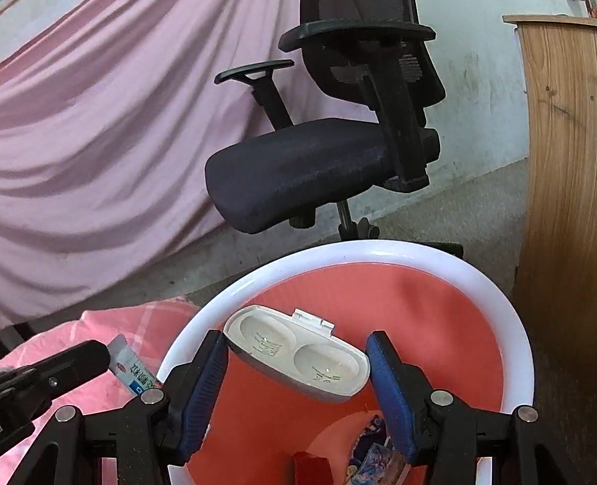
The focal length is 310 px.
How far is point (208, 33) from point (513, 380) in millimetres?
1052

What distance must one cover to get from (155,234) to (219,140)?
1.224 ft

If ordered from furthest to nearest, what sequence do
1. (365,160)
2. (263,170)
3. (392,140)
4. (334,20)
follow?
(263,170), (365,160), (392,140), (334,20)

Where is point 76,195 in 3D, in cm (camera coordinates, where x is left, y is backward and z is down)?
(73.8, -83.0, -16.7)

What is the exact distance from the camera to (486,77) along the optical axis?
112.4cm

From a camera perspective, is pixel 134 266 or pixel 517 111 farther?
pixel 517 111

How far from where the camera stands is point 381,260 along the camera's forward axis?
0.937 feet

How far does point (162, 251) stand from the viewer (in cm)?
97.6

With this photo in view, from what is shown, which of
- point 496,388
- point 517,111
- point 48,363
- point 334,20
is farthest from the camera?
point 517,111

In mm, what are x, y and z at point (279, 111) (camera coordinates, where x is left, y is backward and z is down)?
(53, -837, -377)

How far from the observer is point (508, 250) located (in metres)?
0.90

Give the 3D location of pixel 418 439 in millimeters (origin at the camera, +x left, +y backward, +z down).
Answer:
(-30, -61, 48)

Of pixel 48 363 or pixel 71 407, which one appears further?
pixel 48 363

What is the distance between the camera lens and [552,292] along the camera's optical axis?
1.663 ft

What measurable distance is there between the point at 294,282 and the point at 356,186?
0.22 metres

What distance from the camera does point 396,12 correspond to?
0.44 m

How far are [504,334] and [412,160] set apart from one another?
32.7 centimetres

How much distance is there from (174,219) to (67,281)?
493mm

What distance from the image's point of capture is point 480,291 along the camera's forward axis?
8.05 inches

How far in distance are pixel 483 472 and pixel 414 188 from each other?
418 millimetres

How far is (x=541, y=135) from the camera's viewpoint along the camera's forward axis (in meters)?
0.41

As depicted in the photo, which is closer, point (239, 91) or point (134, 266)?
point (239, 91)

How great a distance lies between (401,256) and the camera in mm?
273
